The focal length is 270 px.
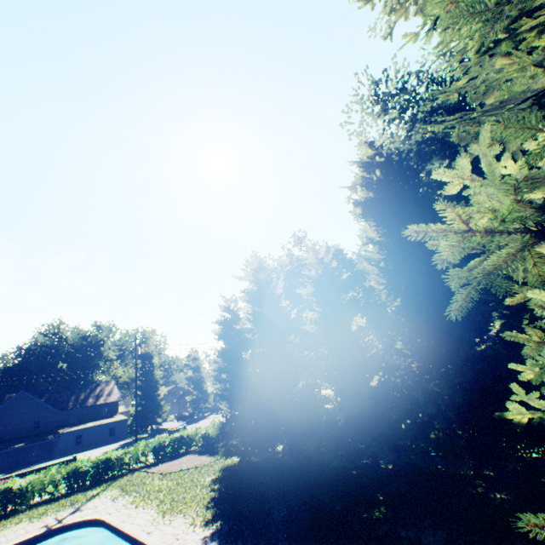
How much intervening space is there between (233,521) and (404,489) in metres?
6.96

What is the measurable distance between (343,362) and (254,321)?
22.4ft

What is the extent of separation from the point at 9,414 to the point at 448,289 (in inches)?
2525

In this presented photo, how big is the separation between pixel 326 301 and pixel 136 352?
22655 millimetres

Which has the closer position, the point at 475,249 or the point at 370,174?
the point at 475,249

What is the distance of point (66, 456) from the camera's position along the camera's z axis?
139 ft

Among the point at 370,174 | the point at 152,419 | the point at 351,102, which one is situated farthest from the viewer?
the point at 152,419

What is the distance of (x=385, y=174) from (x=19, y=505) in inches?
1224

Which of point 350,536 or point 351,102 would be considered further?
point 351,102

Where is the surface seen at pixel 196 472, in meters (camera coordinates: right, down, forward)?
(-5.30, 13.88, 18.94)

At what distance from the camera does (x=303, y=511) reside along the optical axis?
419 inches

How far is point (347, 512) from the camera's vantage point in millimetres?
10016

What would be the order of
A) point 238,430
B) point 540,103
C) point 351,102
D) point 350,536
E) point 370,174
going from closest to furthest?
1. point 540,103
2. point 350,536
3. point 370,174
4. point 238,430
5. point 351,102

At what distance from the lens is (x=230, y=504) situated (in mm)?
12539

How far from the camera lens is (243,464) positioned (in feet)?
59.2

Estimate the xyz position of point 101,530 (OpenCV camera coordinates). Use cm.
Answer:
(-874, 1323, 1395)

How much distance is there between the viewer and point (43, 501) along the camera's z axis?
18938 mm

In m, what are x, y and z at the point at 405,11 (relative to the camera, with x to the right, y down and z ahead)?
(4.37, -8.55, 8.93)

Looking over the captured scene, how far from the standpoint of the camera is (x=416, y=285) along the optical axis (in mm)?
11602

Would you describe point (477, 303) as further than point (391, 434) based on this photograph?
No

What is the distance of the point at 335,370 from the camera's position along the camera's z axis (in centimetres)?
1488

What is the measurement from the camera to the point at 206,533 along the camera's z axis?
1051 cm

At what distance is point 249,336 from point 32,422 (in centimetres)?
5112
